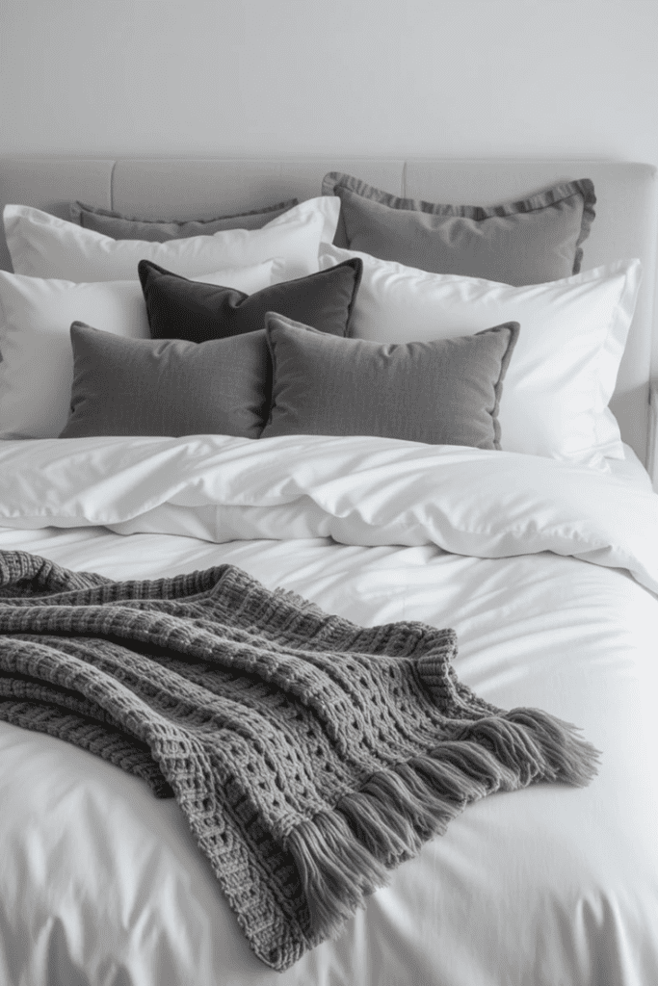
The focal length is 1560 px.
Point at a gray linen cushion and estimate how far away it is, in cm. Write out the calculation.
Location: (468, 231)
Edges: (340, 220), (585, 239)
Span in pixels = √((585 - 340)² + (239 - 220)²) = 246 px
Physical span ≈ 53.2 cm
Distance = focal length × physical span / span in pixels = 1560 × 53.2 / 246 = 337.4 cm
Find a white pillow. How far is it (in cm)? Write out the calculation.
Location: (542, 350)
Edges: (321, 254), (614, 384)
Span in pixels = √((614 - 321)² + (384 - 254)²) = 321 px
Physical span ≈ 65.0 cm
Distance = focal length × physical span / span in pixels = 1560 × 65.0 / 321 = 315.9 cm
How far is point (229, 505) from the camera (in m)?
2.669
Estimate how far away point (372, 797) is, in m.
1.981
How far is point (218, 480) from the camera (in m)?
2.658
